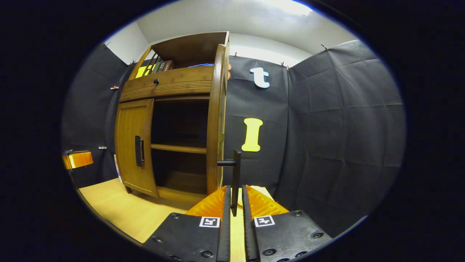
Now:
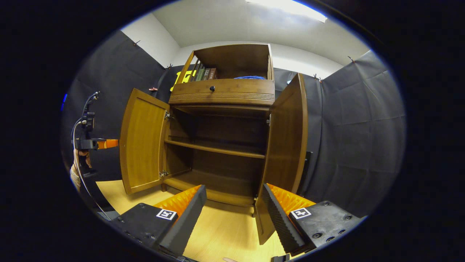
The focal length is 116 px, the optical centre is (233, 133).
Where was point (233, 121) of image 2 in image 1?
[187, 114]
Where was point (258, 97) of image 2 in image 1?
[201, 85]
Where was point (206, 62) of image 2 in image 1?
[163, 55]
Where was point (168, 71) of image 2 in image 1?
[130, 68]
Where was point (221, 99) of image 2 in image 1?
[165, 91]
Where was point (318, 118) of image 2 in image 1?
[284, 106]
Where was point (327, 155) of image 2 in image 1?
[295, 144]
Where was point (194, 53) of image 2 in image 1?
[152, 47]
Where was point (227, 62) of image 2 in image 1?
[184, 53]
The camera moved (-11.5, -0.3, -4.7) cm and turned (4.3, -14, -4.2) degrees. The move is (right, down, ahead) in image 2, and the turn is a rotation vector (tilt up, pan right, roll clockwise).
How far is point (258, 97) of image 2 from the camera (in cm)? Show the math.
Match in image 1: (201, 85)
Lens distortion: too large to triangulate
Depth by eye ≈ 48.0 cm
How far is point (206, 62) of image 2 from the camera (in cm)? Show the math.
Match in image 1: (163, 55)
Lens distortion: too large to triangulate
Depth by eye ≈ 85.0 cm
